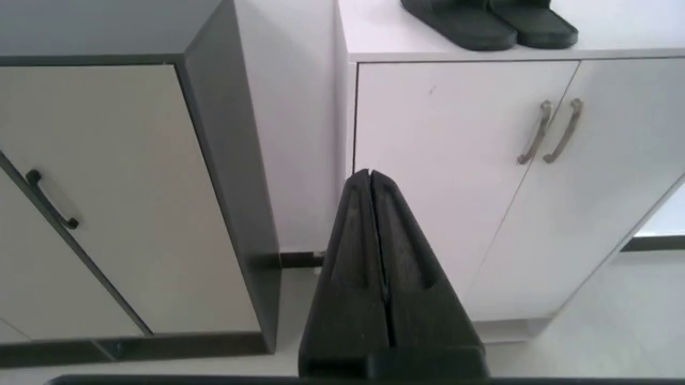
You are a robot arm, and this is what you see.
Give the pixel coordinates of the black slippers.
(487, 16)

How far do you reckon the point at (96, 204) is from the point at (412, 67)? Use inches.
15.4

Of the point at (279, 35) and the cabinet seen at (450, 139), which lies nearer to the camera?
cabinet seen at (450, 139)

